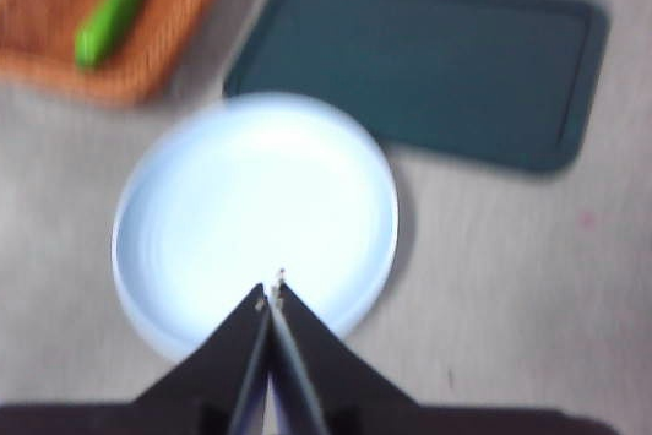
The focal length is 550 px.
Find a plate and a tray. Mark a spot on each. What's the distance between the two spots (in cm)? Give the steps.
Plate: at (249, 205), depth ~ 41.0 cm
Tray: at (420, 64), depth ~ 42.7 cm
Offset in the image plane ~ 17.1 cm
Depth offset = 42.7 - 41.0 = 1.7 cm
Total distance = sqrt(offset in the image plane**2 + depth offset**2) = sqrt(17.1**2 + 1.7**2) = 17.2 cm
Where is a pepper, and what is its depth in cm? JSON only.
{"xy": [112, 9], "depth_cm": 48.3}
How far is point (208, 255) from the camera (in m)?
0.398
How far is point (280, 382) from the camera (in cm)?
11.0
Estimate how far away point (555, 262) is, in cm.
34.2
